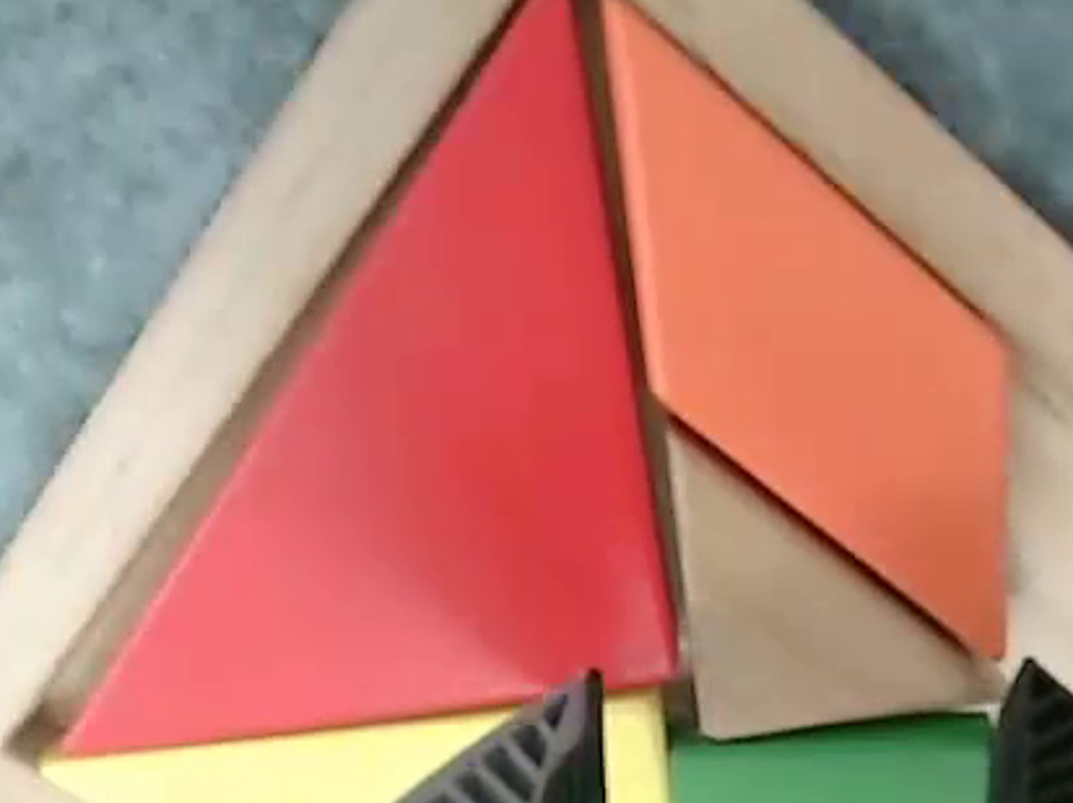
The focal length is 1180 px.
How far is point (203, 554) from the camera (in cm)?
11.3
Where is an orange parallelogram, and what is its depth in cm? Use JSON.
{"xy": [809, 326], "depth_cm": 10.2}
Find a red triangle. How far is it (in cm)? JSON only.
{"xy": [422, 456], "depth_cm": 10.8}
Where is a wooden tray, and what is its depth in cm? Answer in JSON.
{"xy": [214, 326], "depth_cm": 10.5}
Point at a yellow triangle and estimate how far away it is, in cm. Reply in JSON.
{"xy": [307, 796], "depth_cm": 12.5}
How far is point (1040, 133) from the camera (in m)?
0.098
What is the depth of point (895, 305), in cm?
10.2
